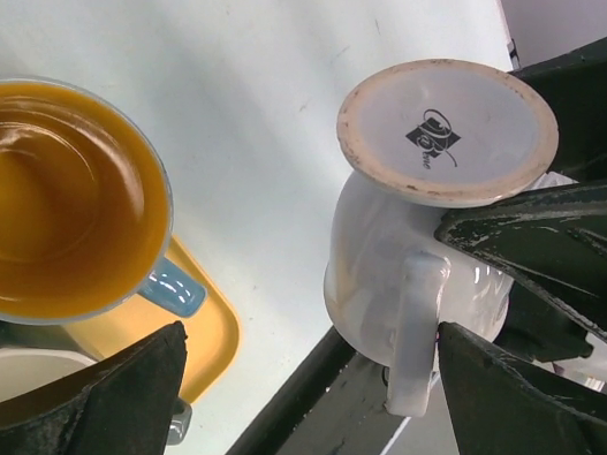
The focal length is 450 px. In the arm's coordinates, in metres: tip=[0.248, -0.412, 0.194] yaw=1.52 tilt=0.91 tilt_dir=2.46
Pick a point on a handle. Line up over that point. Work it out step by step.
Handle: pixel (424, 268)
Where the gripper would land: (203, 288)
Gap right in the image ≈ 0.025 m
Gap up in the image ≈ 0.021 m
Image right, in the arm's axes = (cos(yaw), sin(yaw)) = (cos(1.52), sin(1.52)) = (0.051, 0.999)
Image up, in the arm's axes = (-sin(yaw), cos(yaw)) = (-0.999, 0.051)
Move = gap right × image right + gap up × image up = 0.025 × (0.051, 0.999) + 0.021 × (-0.999, 0.051) = (-0.020, 0.026) m
Goal = tip + move = (0.248, -0.412) + (-0.020, 0.026) = (0.228, -0.386) m
Length of the move = √((-0.020)² + 0.026²) = 0.033 m
Already lined up (within 0.02 m)? 0.033 ≥ 0.02, so no
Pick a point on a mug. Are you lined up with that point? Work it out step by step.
Mug: pixel (59, 198)
Where the gripper would land: (203, 288)
Gap right in the image ≈ -0.045 m
Gap up in the image ≈ 0.043 m
Image right, in the arm's axes = (cos(yaw), sin(yaw)) = (cos(1.52), sin(1.52)) = (0.051, 0.999)
Image up, in the arm's axes = (-sin(yaw), cos(yaw)) = (-0.999, 0.051)
Move = gap right × image right + gap up × image up = -0.045 × (0.051, 0.999) + 0.043 × (-0.999, 0.051) = (-0.045, -0.043) m
Goal = tip + move = (0.248, -0.412) + (-0.045, -0.043) = (0.203, -0.455) m
Length of the move = √((-0.045)² + (-0.043)²) = 0.062 m
Lined up (within 0.02 m)? 0.062 ≥ 0.02, so no
